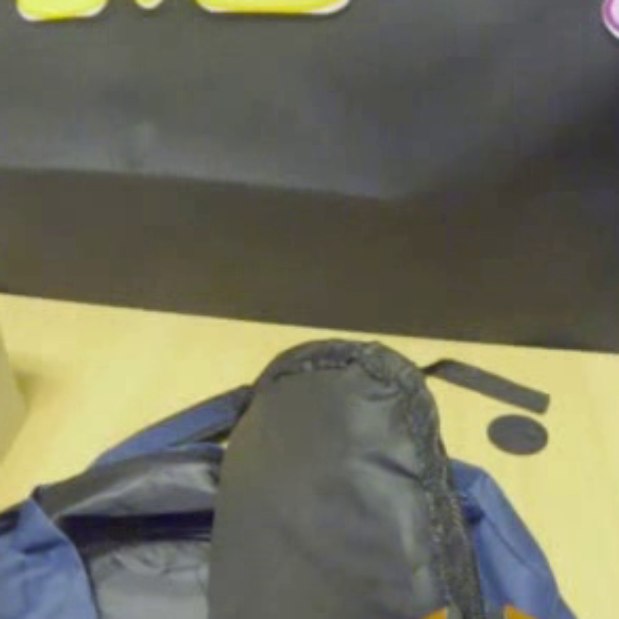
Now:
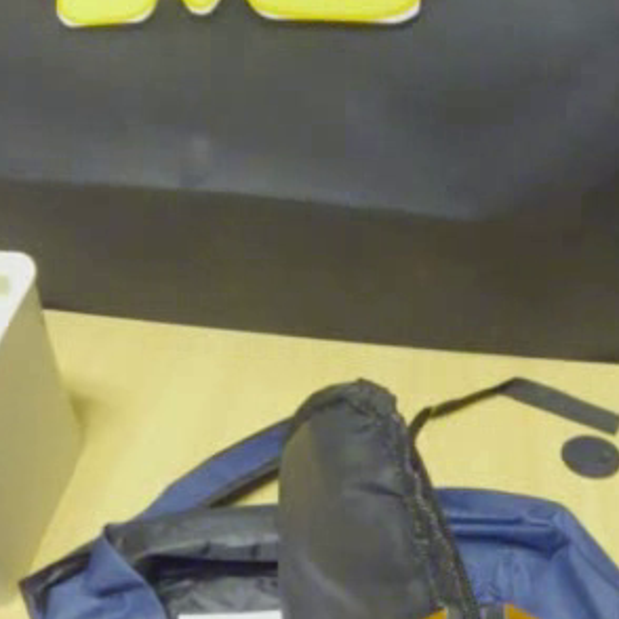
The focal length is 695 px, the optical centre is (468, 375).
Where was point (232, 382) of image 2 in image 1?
[171, 359]
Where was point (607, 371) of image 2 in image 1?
[536, 354]
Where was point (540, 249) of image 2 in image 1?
[465, 231]
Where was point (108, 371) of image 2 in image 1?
[54, 349]
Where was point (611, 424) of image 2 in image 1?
[539, 404]
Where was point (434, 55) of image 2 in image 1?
[364, 44]
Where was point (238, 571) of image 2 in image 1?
[159, 532]
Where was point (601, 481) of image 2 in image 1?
[525, 457]
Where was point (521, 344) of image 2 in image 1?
[450, 326]
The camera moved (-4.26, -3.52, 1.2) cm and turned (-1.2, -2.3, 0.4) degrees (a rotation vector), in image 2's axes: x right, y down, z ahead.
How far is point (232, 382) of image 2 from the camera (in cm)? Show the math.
In image 1: (171, 359)
Lens distortion: too large to triangulate
Depth by eye ≈ 65.5 cm
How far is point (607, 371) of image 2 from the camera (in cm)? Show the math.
In image 1: (536, 354)
Lens distortion: small
Corrected for the turn = (536, 354) rotated by (1.2, 2.3, -0.4) degrees = (564, 339)
Disparity in x = 564 - 607 = -43 px
Pixels from centre = 564 - 468 = 96 px
Depth = (focal length * move right - pixels from centre * move ahead) / disparity = (695 * (-4.26) - 96 * 1.2) / (-43) = (-2960.7 - 115.2) / (-43) = -3075.9 / (-43) = 71.5 cm
